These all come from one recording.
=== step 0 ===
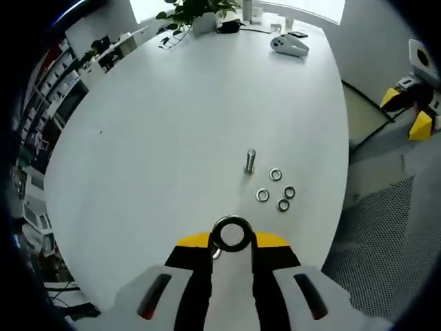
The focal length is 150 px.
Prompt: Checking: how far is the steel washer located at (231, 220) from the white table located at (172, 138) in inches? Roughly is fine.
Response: 8

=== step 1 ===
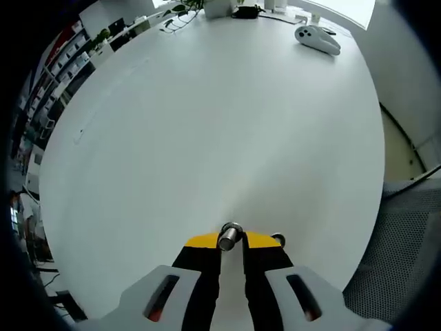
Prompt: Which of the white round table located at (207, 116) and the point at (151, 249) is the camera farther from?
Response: white round table located at (207, 116)

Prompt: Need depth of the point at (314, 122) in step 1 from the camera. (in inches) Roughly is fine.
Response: 7

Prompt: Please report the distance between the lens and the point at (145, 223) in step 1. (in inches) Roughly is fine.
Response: 6

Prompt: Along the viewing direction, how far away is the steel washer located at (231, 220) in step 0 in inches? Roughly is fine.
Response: 5

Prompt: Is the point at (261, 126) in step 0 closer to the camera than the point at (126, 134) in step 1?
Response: Nope

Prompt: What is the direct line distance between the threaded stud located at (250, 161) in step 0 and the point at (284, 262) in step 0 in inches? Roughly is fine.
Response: 5

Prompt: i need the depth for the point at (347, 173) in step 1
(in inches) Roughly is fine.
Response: 6

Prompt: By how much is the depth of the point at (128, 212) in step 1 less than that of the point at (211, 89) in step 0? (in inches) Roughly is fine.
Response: 6

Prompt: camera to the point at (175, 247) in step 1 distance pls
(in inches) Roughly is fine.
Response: 5

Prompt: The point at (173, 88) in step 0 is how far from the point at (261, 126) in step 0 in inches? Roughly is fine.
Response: 10

